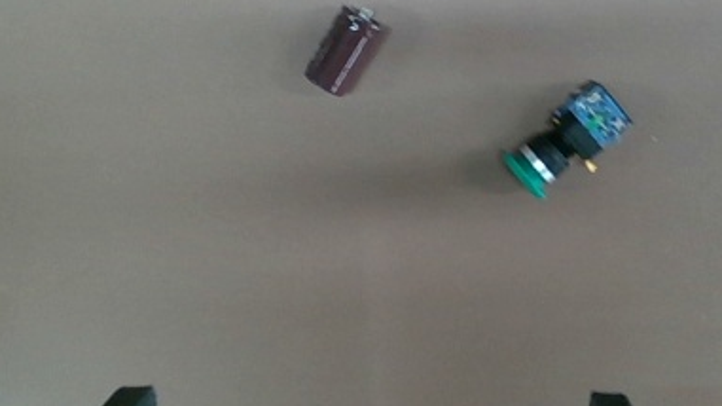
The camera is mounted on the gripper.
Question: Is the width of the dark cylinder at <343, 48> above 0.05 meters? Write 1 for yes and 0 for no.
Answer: 0

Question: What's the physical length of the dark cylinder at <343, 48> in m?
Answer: The estimate for the length of the dark cylinder at <343, 48> is 0.056 meters.

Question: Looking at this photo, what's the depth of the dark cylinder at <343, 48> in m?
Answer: The dark cylinder at <343, 48> sits 0.452 meters from the camera.

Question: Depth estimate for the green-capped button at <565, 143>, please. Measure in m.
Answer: The camera sees the green-capped button at <565, 143> at a depth of 0.468 meters.

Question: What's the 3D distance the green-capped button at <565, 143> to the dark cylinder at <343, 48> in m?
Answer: The distance of the green-capped button at <565, 143> from the dark cylinder at <343, 48> is about 0.152 meters.

